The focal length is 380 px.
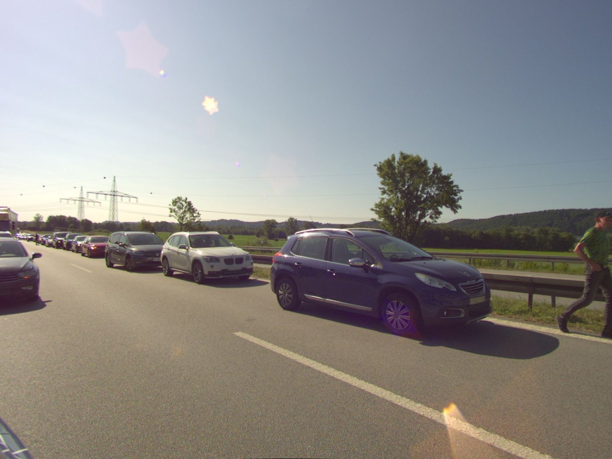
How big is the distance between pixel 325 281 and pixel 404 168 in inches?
1098

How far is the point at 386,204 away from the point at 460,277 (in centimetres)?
2416

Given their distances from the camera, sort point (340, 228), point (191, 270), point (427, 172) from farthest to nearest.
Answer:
point (427, 172) > point (191, 270) > point (340, 228)

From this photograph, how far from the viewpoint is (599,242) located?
5.47 meters

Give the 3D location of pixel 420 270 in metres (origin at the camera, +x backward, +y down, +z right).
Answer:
(-5.38, 0.56, 1.59)

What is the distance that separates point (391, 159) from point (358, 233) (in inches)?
979

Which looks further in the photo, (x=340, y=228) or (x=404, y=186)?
(x=404, y=186)

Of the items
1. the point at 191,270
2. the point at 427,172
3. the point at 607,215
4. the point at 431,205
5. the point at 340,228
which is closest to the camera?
the point at 607,215

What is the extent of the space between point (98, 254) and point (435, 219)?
2349 cm

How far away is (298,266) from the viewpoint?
704cm

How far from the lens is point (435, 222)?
29.0 metres

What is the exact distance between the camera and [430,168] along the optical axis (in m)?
30.1

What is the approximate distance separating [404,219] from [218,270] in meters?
21.1

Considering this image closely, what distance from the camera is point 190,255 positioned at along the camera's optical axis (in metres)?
11.7

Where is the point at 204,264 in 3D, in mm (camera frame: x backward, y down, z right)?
(-10983, 997, -2961)

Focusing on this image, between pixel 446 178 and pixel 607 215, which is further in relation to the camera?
pixel 446 178

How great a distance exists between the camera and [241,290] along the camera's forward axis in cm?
996

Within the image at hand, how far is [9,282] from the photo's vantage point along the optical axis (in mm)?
7580

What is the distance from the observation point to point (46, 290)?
10.2 meters

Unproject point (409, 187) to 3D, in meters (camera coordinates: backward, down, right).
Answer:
(-30.37, -3.22, 8.10)

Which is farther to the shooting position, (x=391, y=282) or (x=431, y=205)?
(x=431, y=205)

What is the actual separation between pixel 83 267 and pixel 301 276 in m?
14.8

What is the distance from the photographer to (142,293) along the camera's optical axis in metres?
9.46
